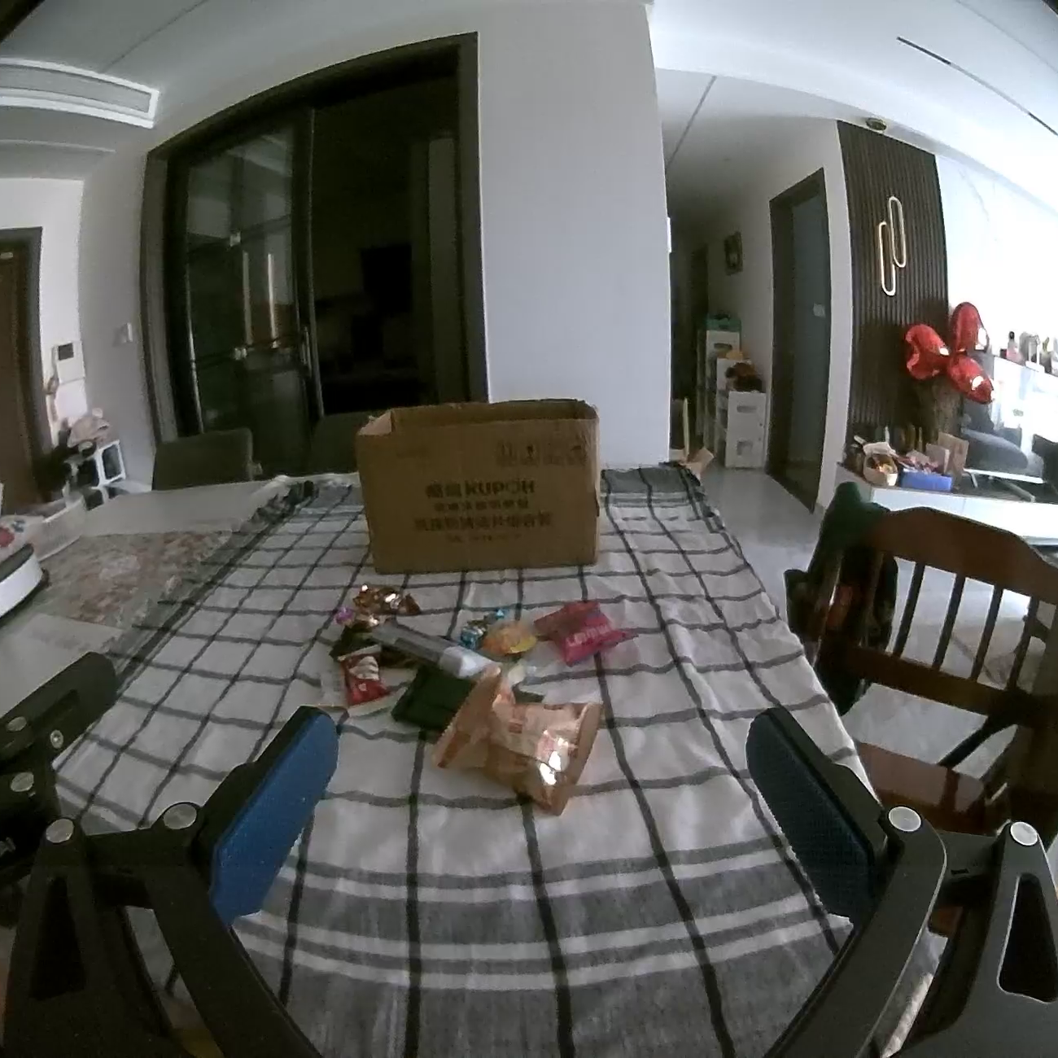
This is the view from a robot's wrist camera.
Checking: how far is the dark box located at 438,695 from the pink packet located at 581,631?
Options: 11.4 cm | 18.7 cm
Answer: 11.4 cm
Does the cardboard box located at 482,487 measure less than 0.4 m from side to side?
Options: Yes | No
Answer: Yes
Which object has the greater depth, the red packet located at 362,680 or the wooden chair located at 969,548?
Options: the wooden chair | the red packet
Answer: the wooden chair
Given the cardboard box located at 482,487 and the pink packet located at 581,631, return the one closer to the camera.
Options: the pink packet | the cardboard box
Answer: the pink packet
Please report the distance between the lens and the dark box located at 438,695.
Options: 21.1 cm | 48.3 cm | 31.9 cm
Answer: 31.9 cm
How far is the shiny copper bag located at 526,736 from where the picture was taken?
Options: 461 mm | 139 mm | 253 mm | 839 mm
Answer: 253 mm
